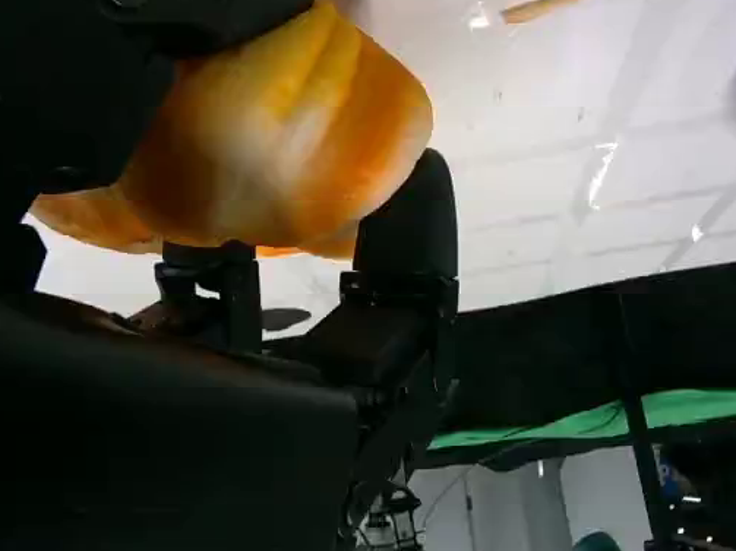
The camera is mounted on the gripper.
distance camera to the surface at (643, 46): 189 mm.
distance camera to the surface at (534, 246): 370 mm.
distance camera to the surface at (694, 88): 216 mm.
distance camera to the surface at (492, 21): 170 mm.
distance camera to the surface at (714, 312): 771 mm.
